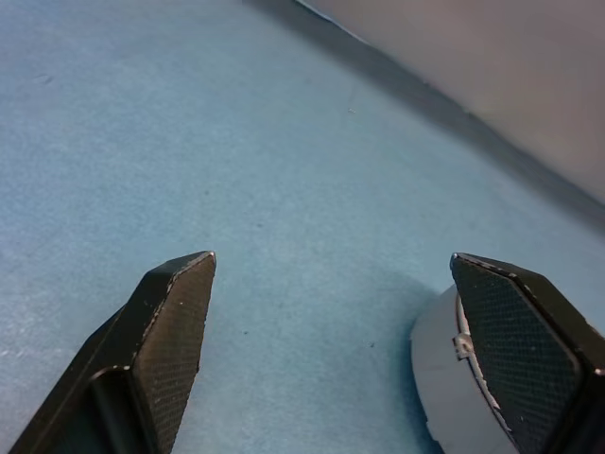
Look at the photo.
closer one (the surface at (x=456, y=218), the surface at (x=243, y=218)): the surface at (x=243, y=218)
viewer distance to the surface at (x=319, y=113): 266 millimetres
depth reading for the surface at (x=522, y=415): 73 millimetres
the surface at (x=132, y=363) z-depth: 60 millimetres
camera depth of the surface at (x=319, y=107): 271 millimetres
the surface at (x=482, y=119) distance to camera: 452 millimetres
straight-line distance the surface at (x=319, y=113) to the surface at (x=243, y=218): 130 millimetres
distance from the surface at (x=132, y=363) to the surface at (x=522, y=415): 74 millimetres
